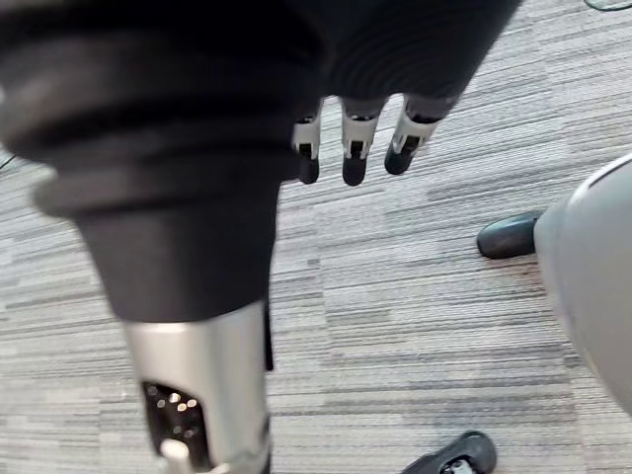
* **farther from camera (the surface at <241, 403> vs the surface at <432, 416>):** The surface at <432, 416>.
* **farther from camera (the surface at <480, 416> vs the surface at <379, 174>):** The surface at <379, 174>.
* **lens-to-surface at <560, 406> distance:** 47.9 centimeters.
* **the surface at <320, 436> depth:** 55.8 centimeters.
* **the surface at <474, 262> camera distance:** 54.6 centimeters.
